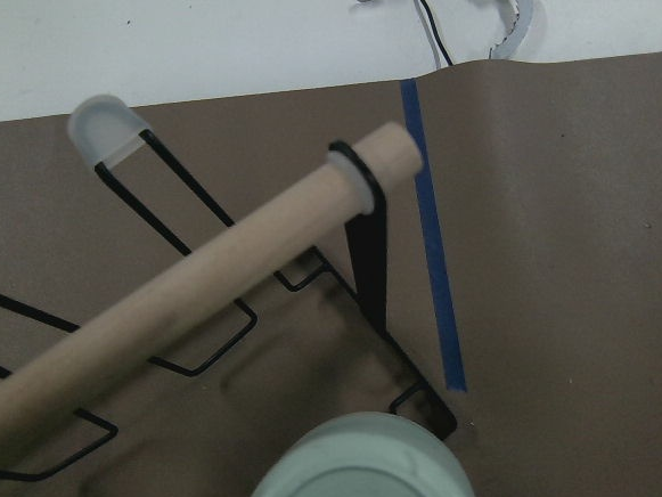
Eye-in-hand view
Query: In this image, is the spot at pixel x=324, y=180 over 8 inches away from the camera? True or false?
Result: False.
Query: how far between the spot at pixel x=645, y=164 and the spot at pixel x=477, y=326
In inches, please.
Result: My estimate is 5.6 inches.
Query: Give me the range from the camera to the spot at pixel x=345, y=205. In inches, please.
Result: Somewhere near 4.8 inches.
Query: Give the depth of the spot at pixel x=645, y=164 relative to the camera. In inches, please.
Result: 12.3 inches or so.
